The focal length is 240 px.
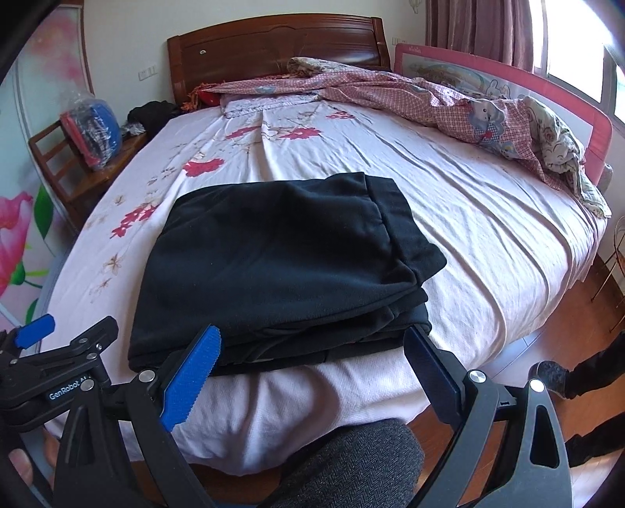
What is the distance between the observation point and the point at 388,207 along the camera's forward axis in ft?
0.730

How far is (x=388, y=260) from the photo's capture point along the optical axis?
0.201 metres

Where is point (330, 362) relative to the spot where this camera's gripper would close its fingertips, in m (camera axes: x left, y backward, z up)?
(-0.015, -0.079, -0.056)

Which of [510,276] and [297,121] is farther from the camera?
[297,121]

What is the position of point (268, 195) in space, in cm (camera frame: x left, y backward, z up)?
(4.7, -24.4, 6.9)

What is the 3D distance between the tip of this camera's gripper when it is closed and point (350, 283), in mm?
65

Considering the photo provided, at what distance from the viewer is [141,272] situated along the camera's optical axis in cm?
28.7

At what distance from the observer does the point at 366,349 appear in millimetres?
206

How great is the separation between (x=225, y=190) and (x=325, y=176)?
0.210 m

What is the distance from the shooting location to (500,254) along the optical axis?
281 mm

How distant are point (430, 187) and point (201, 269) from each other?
39.3 cm

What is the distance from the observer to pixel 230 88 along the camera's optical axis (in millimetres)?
1057

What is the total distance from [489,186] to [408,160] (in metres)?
0.192

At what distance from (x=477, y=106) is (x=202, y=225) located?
29.84 inches

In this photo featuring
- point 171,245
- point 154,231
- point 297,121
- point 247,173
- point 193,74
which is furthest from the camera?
point 193,74

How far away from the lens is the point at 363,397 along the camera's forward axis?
185mm

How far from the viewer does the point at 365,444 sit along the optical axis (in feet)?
0.548

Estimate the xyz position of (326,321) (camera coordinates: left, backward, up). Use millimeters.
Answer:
(-10, -167, -42)

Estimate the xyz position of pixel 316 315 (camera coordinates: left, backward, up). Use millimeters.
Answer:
(-2, -165, -38)

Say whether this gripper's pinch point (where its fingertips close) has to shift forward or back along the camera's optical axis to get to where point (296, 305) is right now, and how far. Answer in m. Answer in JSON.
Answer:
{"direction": "forward", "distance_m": 0.042}

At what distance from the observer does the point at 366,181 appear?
252 mm

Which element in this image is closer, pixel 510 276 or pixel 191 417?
pixel 191 417

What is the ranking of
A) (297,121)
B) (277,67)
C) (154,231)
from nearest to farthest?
1. (154,231)
2. (297,121)
3. (277,67)

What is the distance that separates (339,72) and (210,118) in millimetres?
685

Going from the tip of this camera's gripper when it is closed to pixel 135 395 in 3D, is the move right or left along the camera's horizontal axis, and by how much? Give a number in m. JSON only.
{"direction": "left", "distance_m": 0.059}

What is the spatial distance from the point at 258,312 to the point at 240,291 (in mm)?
30

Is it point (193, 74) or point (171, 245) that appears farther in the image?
point (193, 74)
